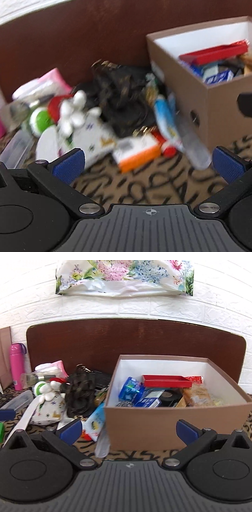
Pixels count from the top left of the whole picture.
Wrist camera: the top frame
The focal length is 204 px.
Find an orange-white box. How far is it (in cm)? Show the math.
Position in the image: (138, 152)
Endpoints: (115, 160), (157, 139)
Apparent size = sqrt((157 - 115)^2 + (160 - 139)^2) = 47 px
Actual size ≈ 7.0 cm
Distance from the camera = focal length * actual size / apparent size = 204 * 7.0 / 47 = 30.4 cm
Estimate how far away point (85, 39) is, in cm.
42.2
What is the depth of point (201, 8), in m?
0.45
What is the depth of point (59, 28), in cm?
39.6
